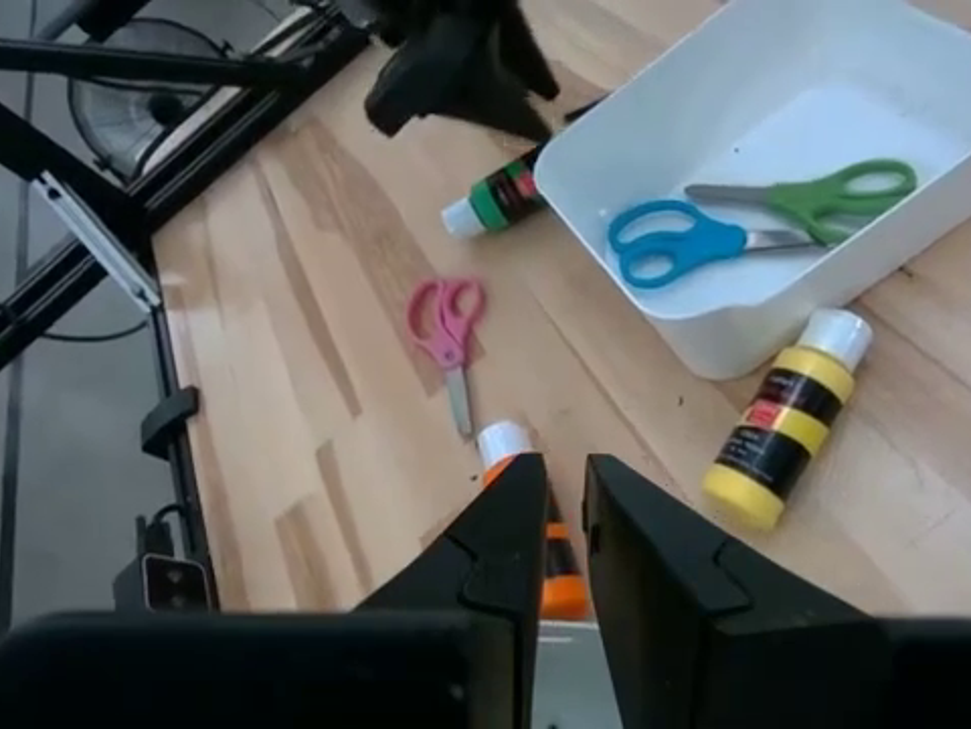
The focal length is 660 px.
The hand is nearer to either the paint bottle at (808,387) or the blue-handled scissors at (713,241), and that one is the paint bottle.
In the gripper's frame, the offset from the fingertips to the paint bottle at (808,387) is 11.7 cm right, 4.8 cm down and 15.9 cm forward.
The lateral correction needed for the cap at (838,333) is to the right.
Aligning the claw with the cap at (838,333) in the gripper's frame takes 13.3 cm right and 2.9 cm down.
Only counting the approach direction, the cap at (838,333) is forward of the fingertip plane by 17.4 cm.
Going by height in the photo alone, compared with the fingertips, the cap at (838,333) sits higher.
